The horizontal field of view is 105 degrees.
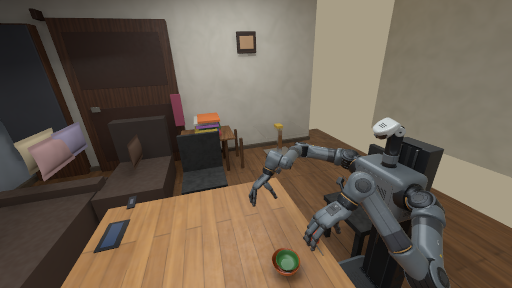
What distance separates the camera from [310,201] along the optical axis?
2557 millimetres

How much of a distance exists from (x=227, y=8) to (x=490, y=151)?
4.720 metres

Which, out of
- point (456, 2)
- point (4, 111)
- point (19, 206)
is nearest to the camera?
point (19, 206)

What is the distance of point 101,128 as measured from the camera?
128.60 inches

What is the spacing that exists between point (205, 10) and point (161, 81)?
1354 millimetres

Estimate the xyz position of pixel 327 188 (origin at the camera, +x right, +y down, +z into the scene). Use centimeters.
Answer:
(101.0, 62.8, 280.3)

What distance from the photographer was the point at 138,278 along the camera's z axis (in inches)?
36.21

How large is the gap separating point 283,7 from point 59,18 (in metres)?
3.328

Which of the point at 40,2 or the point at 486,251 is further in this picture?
the point at 40,2

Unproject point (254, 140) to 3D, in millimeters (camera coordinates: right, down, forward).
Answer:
(-32, -75, 4276)

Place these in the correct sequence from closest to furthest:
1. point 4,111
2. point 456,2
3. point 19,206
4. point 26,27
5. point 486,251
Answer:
point 486,251
point 19,206
point 26,27
point 4,111
point 456,2

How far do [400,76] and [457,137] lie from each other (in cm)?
160.8

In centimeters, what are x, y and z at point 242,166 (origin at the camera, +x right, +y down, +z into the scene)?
(-23.2, 38.7, 341.9)

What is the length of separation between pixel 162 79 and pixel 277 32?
219.8 centimetres

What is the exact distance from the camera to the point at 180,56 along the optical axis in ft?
10.988

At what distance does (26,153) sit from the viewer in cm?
213.5

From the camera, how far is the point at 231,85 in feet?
12.280

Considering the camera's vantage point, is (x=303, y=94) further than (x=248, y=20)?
Yes

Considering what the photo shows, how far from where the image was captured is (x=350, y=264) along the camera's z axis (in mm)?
1488

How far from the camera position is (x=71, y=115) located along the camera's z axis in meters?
3.221

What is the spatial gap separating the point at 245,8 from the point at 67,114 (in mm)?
3352

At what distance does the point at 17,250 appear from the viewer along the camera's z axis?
1.564 m

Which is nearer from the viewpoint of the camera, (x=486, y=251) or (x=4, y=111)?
(x=486, y=251)
